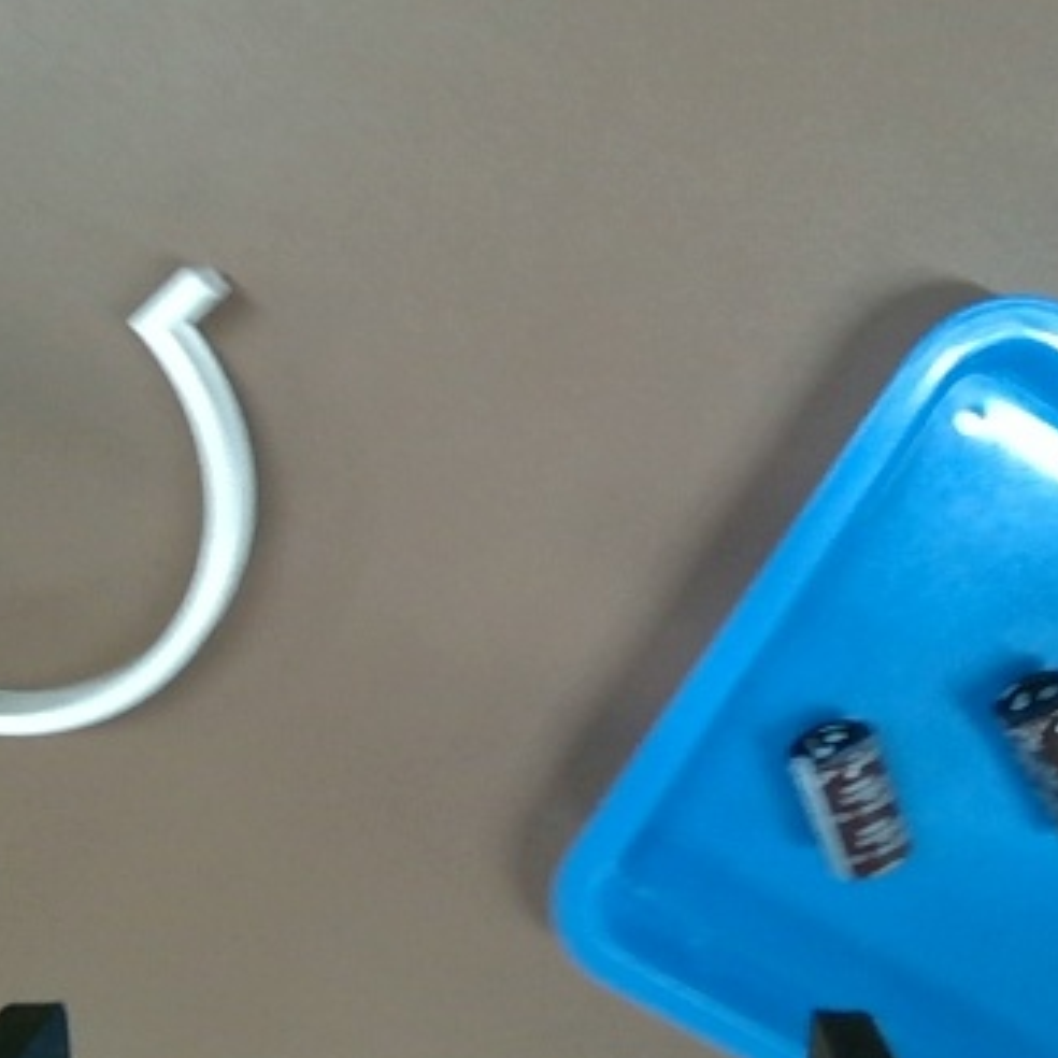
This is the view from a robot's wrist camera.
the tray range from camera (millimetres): 452
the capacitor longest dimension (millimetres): 52
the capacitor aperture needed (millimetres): 29
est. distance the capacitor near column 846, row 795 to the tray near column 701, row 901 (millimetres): 75
